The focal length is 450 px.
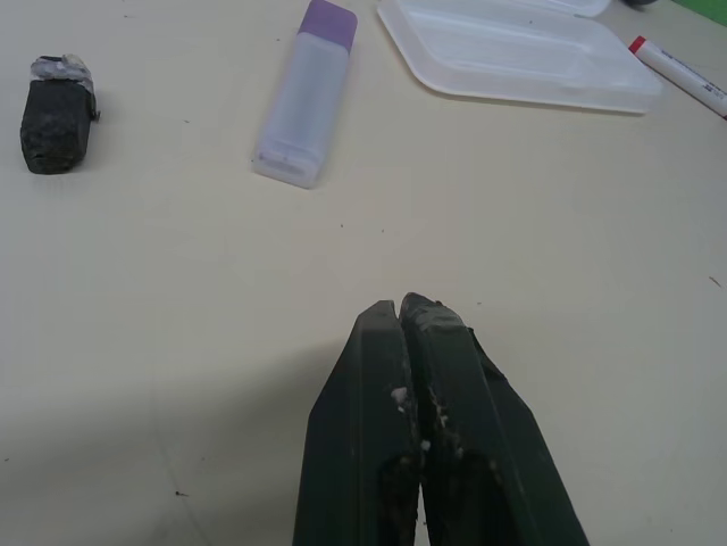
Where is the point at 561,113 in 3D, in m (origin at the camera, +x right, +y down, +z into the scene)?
(0.120, -0.099, 0.268)

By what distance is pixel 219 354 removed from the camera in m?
0.121

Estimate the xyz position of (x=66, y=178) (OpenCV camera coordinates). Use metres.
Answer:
(-0.091, -0.031, 0.137)

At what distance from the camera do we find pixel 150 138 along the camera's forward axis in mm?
156

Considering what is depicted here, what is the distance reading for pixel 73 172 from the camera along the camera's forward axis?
0.139 m

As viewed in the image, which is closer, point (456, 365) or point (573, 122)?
point (456, 365)

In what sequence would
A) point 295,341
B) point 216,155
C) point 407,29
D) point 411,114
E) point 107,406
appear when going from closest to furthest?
point 107,406 → point 295,341 → point 216,155 → point 411,114 → point 407,29

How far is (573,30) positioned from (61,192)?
375 millimetres

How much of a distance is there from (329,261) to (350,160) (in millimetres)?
52

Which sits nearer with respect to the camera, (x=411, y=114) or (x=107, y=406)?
(x=107, y=406)

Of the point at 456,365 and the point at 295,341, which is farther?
the point at 295,341

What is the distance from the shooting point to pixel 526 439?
0.205 ft

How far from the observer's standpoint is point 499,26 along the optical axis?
0.306m

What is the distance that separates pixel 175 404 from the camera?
111 millimetres

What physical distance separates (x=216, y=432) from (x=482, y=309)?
3.77 inches

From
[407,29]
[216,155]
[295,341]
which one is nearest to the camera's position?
[295,341]

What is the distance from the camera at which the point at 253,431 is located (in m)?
0.113

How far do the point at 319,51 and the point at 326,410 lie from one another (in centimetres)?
17.3

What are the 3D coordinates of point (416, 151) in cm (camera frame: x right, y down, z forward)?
(2.4, -5.5, 19.9)

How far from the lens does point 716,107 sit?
0.367m

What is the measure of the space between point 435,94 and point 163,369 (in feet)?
0.619

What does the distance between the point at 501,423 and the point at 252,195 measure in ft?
0.395

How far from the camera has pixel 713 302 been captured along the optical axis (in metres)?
0.207
